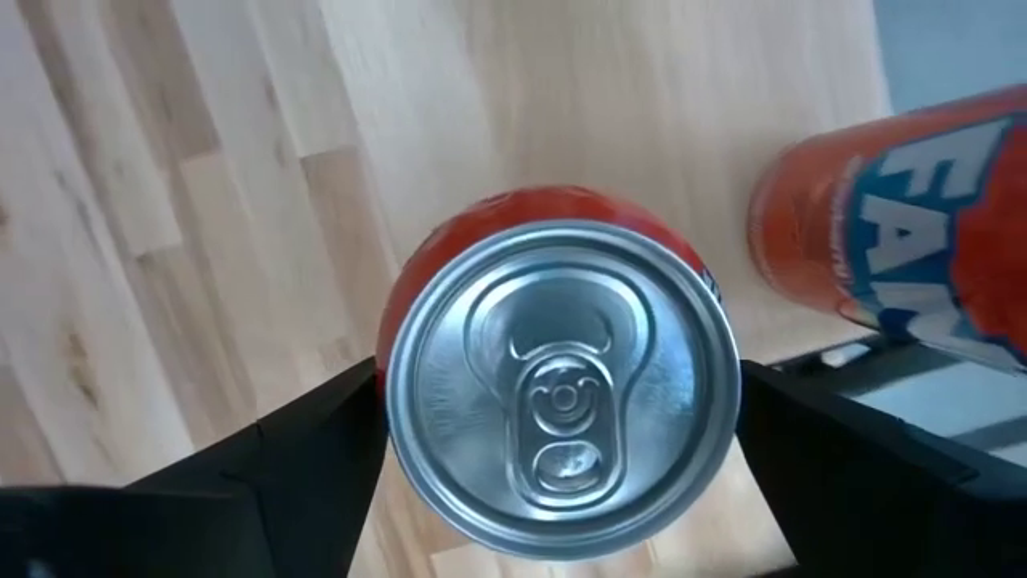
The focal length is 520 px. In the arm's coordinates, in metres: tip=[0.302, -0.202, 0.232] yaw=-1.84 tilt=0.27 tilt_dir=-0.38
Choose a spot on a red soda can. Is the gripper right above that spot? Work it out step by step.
Red soda can: at (562, 378)
Where the gripper would land: (573, 376)
Offset right in the image ≈ -0.005 m
Offset up in the image ≈ 0.006 m
Image right, in the arm's axes = (cos(yaw), sin(yaw)) = (cos(-1.84), sin(-1.84)) = (-0.266, -0.964)
Image up, in the arm's axes = (-sin(yaw), cos(yaw)) = (0.964, -0.266)
Move = offset right * image right + offset up * image up = -0.005 * (-0.266, -0.964) + 0.006 * (0.964, -0.266) = (0.007, 0.003) m
Target = tip + move = (0.302, -0.202) + (0.007, 0.003) = (0.309, -0.199) m
Distance to move = sqrt(0.007^2 + 0.003^2) = 0.008 m
Lined up (within 0.02 m)? 0.008 < 0.02, so yes
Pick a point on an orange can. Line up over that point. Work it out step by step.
Orange can: at (889, 206)
Where the gripper would land: (573, 376)
Offset right in the image ≈ 0.074 m
Offset up in the image ≈ 0.037 m
Image right, in the arm's axes = (cos(yaw), sin(yaw)) = (cos(-1.84), sin(-1.84)) = (-0.266, -0.964)
Image up, in the arm's axes = (-sin(yaw), cos(yaw)) = (0.964, -0.266)
Move = offset right * image right + offset up * image up = 0.074 * (-0.266, -0.964) + 0.037 * (0.964, -0.266) = (0.016, -0.081) m
Target = tip + move = (0.302, -0.202) + (0.016, -0.081) = (0.318, -0.283) m
Distance to move = sqrt(0.016^2 + (-0.081)^2) = 0.083 m
Lined up before the move (within 0.02 m)? 0.083 >= 0.02, so no
